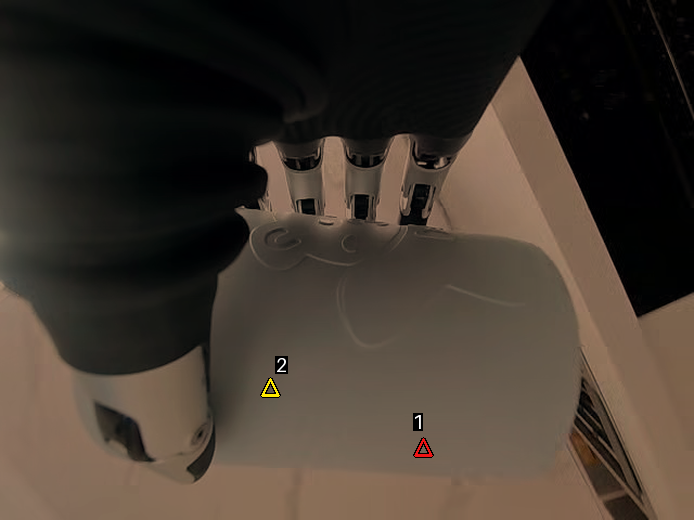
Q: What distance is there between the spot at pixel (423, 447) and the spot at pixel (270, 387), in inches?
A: 2.1 inches
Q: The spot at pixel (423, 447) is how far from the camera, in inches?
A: 4.4 inches
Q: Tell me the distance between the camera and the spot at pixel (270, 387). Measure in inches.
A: 4.2 inches
